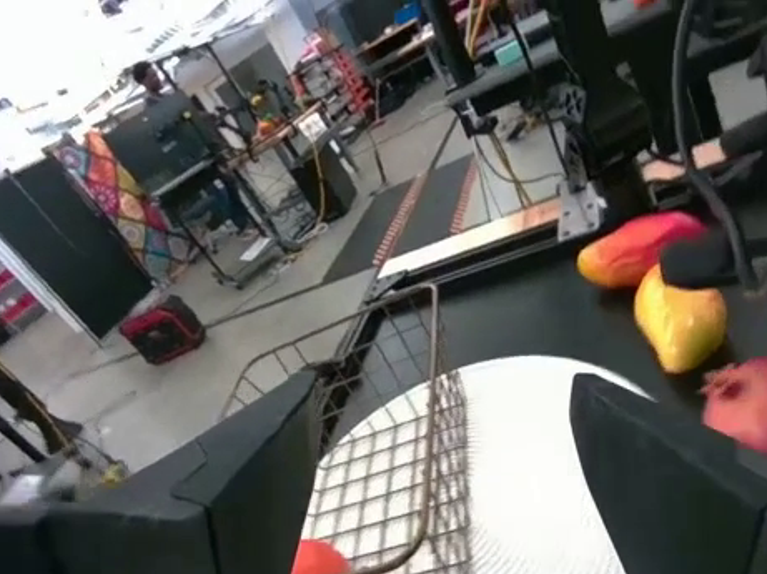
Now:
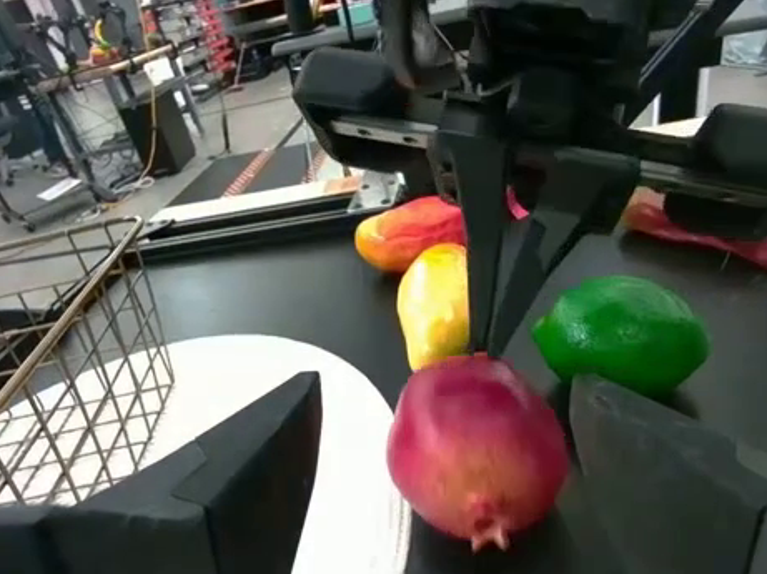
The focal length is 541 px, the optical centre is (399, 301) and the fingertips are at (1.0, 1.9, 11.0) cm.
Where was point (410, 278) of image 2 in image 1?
[644, 293]
